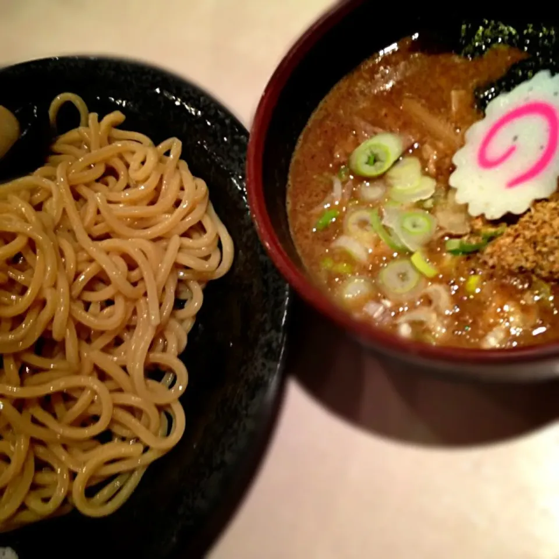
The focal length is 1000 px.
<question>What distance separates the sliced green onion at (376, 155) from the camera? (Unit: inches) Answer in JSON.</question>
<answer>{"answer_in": 12.9}</answer>
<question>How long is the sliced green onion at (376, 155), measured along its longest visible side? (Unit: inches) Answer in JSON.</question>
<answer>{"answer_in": 0.7}</answer>
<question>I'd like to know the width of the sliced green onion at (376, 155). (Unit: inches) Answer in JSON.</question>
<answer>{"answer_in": 0.5}</answer>
